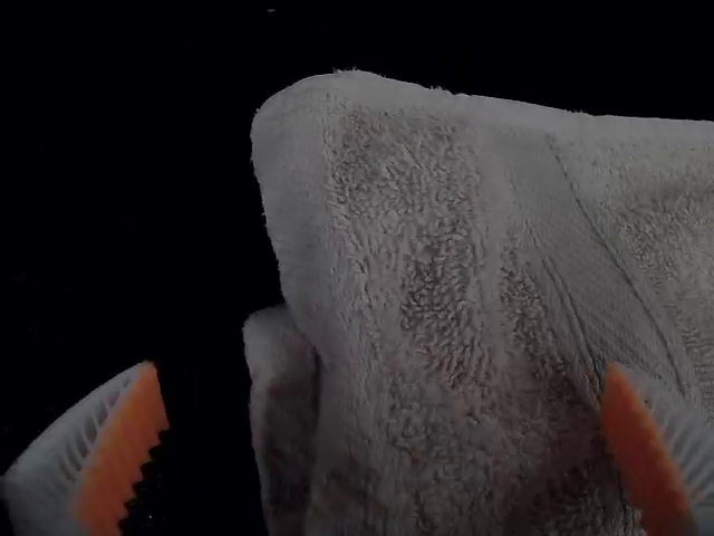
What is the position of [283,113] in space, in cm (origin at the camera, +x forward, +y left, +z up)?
(14.2, 2.5, 4.0)

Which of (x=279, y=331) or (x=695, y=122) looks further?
(x=695, y=122)

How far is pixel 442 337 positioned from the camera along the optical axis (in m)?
0.136

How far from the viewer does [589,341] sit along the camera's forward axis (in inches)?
5.59

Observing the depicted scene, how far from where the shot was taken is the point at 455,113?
154mm

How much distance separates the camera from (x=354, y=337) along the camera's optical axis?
13.3cm

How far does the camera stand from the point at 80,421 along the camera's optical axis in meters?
0.099

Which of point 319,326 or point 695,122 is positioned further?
point 695,122

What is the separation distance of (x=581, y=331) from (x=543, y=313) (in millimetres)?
11

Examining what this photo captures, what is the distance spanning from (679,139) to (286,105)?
4.54 inches

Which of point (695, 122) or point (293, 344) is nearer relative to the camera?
point (293, 344)

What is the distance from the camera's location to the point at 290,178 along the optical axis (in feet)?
0.455

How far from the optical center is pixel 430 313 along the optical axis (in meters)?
0.138

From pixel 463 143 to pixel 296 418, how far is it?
0.079 meters

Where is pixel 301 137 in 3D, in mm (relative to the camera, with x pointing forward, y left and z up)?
(140, 21, 33)

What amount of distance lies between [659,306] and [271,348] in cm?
9.9

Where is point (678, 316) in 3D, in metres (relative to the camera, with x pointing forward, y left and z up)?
(0.148, -0.078, -0.010)

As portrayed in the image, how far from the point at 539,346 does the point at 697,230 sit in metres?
0.063

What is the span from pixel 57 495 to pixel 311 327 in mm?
69

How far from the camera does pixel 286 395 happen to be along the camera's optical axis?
129 mm

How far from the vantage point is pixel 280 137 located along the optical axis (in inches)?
5.55
